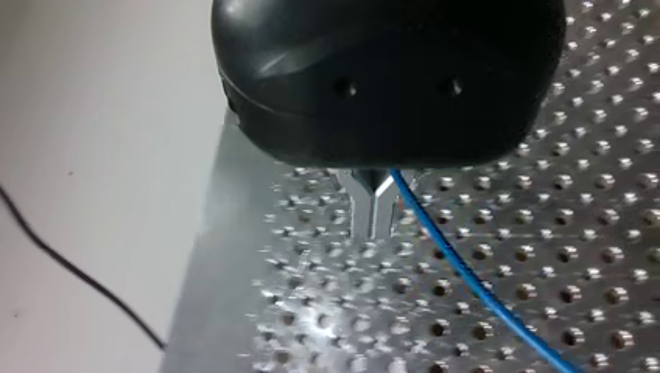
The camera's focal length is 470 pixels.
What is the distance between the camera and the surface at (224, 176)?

Approx. 31.1 cm.

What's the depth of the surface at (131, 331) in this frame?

Approx. 28.7 cm.

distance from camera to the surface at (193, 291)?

Approx. 28.1 cm.

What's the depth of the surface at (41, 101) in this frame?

Approx. 40.1 cm.

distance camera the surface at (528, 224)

Approx. 24.7 cm.

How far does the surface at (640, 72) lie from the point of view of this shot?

Approx. 26.6 cm.

